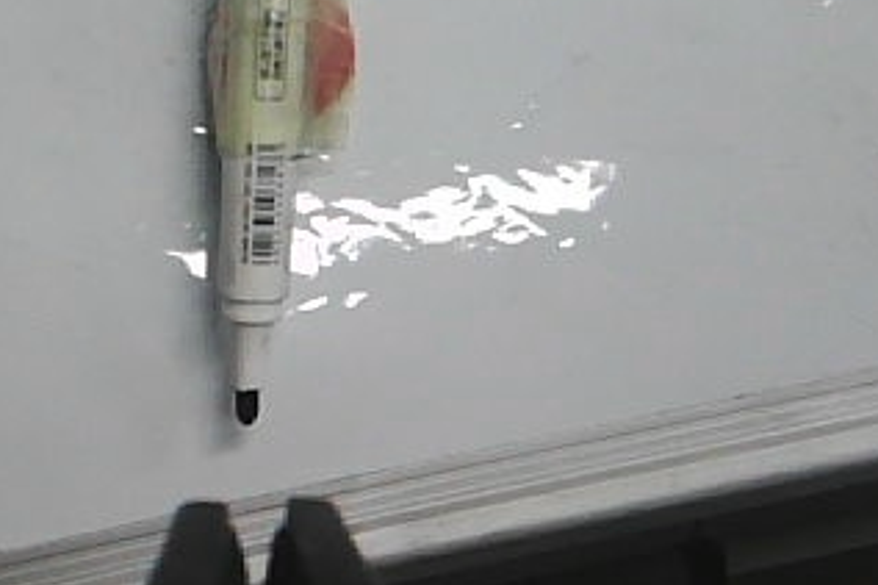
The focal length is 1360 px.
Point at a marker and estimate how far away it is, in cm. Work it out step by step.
Pixel: (261, 87)
Opposite edges: (218, 64), (303, 68)
Span in pixels = sqrt((303 - 218)^2 + (68 - 64)^2) = 85 px
True span ≈ 1.7 cm
Distance = focal length * true span / span in pixels = 1360 * 1.7 / 85 = 27.2 cm
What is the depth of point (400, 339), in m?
0.29
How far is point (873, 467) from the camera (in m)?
0.30
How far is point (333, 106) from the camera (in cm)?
27.8
